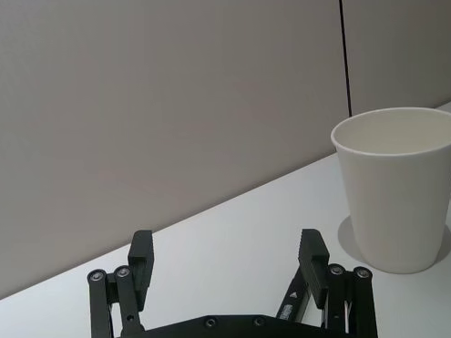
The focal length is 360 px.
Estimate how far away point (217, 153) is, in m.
0.431
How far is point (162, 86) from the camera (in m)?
0.378
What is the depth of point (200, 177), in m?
0.433
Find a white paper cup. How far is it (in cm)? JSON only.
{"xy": [397, 188], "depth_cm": 24.2}
